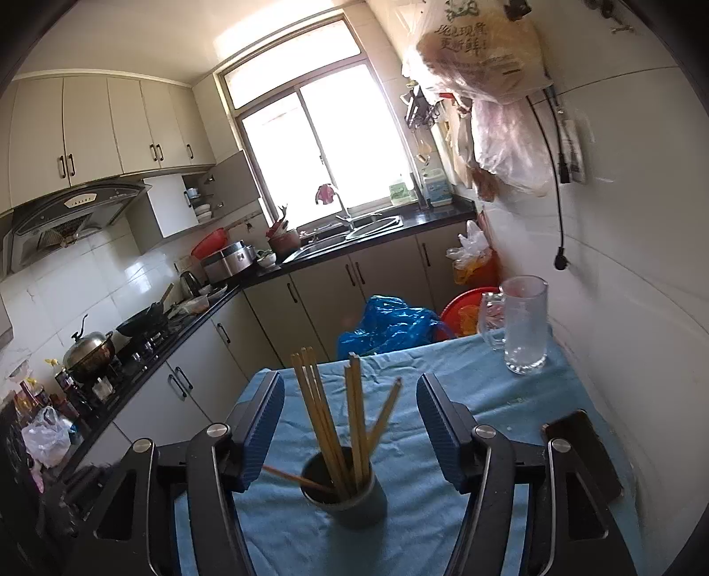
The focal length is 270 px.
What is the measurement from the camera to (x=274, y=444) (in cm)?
44.6

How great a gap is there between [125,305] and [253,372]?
0.935m

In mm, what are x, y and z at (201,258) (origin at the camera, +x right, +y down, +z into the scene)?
(-1137, -368, 1851)

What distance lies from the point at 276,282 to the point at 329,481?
1410 mm

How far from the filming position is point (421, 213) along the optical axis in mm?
1554

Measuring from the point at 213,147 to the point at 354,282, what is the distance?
1.625 meters

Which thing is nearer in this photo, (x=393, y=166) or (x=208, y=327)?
(x=208, y=327)

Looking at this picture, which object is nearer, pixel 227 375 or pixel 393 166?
pixel 227 375

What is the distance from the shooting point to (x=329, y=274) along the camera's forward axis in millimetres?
1502

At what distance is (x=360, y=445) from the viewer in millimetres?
229

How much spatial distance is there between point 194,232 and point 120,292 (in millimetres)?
898

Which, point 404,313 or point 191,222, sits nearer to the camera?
point 404,313

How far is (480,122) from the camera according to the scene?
0.433 metres

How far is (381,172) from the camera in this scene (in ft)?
5.818

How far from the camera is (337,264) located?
1468mm

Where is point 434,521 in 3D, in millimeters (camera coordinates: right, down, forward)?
(103, 260, 241)

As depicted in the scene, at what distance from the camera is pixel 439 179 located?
152.2 cm
